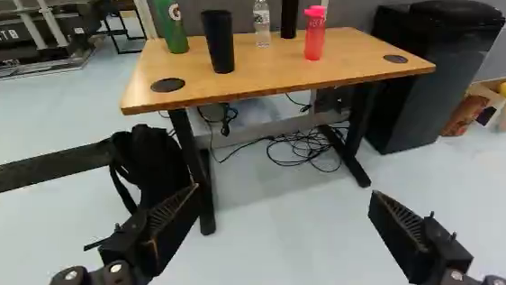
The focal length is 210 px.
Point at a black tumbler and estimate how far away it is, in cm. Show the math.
Position in the image: (219, 41)
Edges: (207, 42), (232, 40)
Apparent span = sqrt((232 - 207)**2 + (42 - 40)**2) = 25 px
Real span ~ 8.1 cm
Distance from the camera = focal length * real span / apparent span = 210 * 8.1 / 25 = 68.0 cm
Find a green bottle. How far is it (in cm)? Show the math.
Position in the image: (170, 21)
Edges: (157, 21), (180, 15)
Apparent span = sqrt((180 - 157)**2 + (21 - 15)**2) = 24 px
Real span ~ 9.2 cm
Distance from the camera = focal length * real span / apparent span = 210 * 9.2 / 24 = 80.5 cm
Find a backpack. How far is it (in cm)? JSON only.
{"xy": [149, 163], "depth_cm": 95.7}
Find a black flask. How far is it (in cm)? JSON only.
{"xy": [290, 5], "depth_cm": 96.6}
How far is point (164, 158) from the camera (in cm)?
99.3
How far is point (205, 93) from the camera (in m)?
0.654
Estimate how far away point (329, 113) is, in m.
1.577
